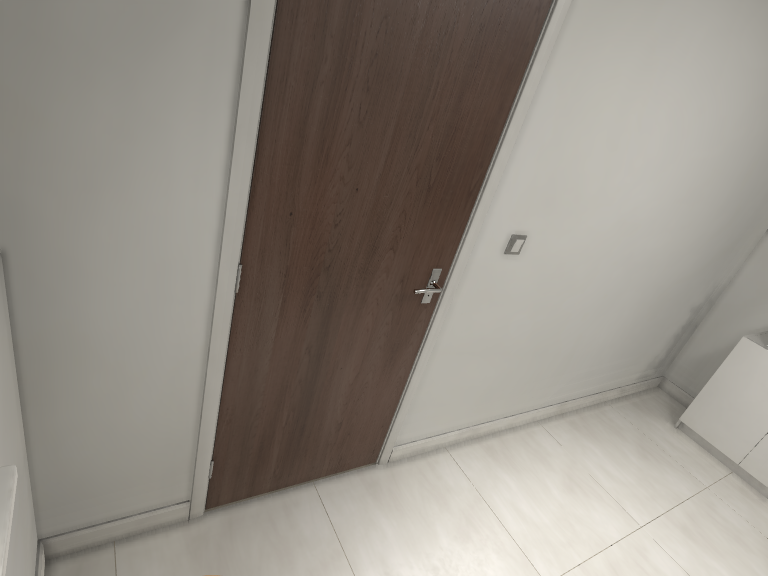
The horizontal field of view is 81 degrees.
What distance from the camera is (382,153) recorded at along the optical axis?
128.3 centimetres

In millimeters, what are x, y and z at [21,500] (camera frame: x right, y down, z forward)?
(-917, 538, 1133)

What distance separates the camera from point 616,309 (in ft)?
8.361

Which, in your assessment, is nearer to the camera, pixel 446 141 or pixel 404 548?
pixel 446 141

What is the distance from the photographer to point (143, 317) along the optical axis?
1192mm

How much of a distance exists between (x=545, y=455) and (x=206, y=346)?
6.687 feet

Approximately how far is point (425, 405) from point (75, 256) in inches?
60.44

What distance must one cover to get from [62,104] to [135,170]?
17.3cm

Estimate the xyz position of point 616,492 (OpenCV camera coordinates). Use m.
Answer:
(1.268, 1.115, 2.441)

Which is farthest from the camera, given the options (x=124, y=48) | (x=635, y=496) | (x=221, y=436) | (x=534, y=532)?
(x=635, y=496)

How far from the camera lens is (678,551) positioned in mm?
2203

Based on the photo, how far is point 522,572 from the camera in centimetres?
187.8

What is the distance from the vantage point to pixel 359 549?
177.3 centimetres

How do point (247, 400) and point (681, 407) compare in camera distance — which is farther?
point (681, 407)

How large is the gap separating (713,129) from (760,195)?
38.90 inches

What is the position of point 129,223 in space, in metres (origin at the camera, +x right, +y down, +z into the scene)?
(-0.598, -0.152, 1.052)

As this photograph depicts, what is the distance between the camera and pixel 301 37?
1.022m

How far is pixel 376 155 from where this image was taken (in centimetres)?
127.7

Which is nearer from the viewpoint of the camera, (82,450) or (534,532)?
(82,450)

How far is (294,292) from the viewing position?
139.2 centimetres

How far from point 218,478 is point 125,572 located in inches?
15.07

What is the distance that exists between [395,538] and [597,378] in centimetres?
180.5

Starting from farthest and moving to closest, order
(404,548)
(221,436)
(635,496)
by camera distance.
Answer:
1. (635,496)
2. (404,548)
3. (221,436)
